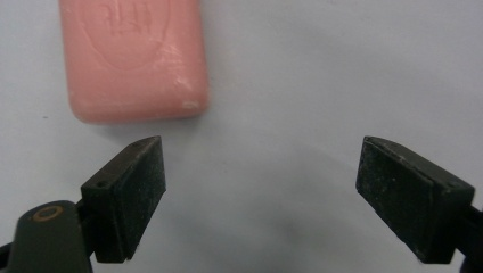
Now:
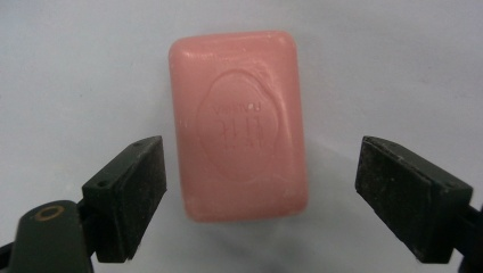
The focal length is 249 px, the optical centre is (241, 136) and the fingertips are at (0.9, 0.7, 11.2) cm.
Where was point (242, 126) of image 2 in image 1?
[129, 11]
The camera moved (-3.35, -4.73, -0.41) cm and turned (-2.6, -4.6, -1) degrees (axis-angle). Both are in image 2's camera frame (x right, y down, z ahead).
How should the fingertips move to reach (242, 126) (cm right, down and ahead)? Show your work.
Match in image 1: (129, 11)
Lens distortion: small
Corrected for the turn = (129, 11) rotated by (2.6, 4.6, 1) degrees = (152, -1)
Disparity in y = -1 - 126 = -127 px
Pixels from centre = -1 - 136 = -137 px
Depth = (focal length × move down - pixels from centre × move ahead) / disparity = (249 × (-4.73) - (-137) × (-0.41)) / (-127) = (-1177.77 - 56.17) / (-127) = -1233.94 / (-127) = 9.7 cm
Right of the camera = (x - centre x) × depth / focal length = (242 - 241) × 9.7 / 249 = 0.0 cm
Down from the camera = (y - centre y) × depth / focal length = (126 - 136) × 9.7 / 249 = -0.4 cm
From the fingertips = (right, down, depth) - fingertips = (0.0, -0.4, 9.7) - (0.9, 0.7, 11.2) = (-0.9, -1.1, -1.5) cm
If I closed now, would that point be between the fingertips? maybe
